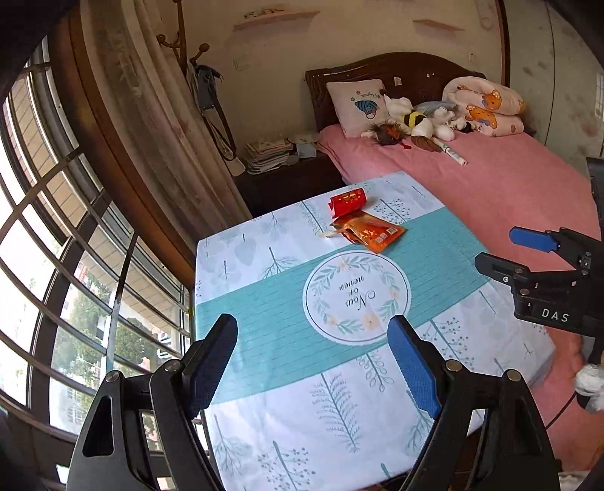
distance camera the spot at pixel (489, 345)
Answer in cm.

I'd say 31 centimeters.

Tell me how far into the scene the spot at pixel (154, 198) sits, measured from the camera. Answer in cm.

Looks like 70 centimeters.

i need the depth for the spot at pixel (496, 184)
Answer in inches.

Depth: 30 inches.

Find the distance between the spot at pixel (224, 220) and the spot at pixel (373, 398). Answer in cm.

99 centimeters or so.

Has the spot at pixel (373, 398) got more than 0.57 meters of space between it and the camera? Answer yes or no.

No

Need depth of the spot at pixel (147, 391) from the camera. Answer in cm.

About 6 centimeters from the camera.

